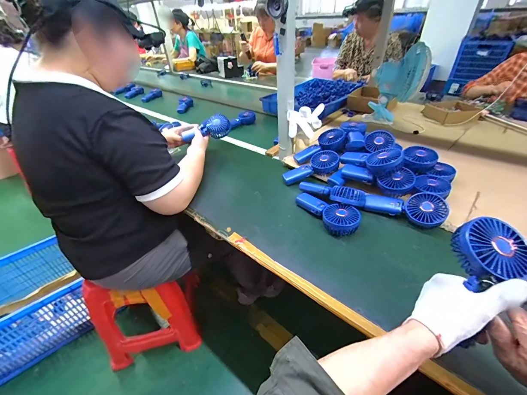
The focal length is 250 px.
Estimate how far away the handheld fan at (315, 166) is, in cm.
79.0
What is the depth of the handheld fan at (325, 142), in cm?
83.7
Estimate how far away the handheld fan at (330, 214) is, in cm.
64.6
